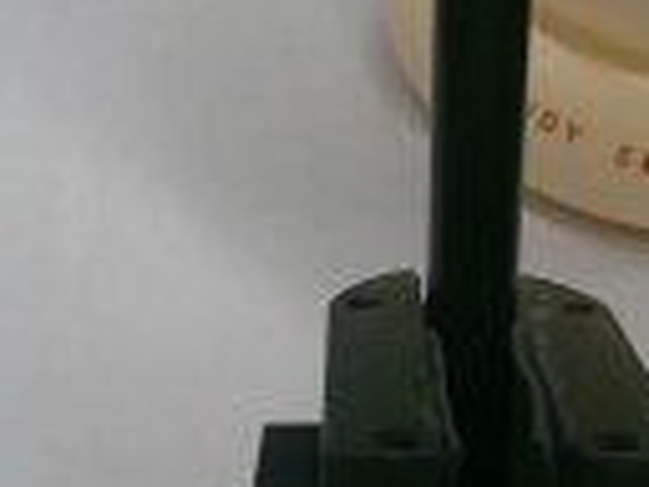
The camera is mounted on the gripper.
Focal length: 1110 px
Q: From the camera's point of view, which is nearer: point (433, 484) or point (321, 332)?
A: point (433, 484)
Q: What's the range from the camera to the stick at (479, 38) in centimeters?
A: 7
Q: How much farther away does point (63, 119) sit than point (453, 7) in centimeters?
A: 12
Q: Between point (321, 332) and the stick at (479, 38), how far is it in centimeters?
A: 10
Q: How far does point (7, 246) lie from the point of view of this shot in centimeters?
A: 17
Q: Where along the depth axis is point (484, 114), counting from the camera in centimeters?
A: 7
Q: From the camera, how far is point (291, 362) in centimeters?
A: 16
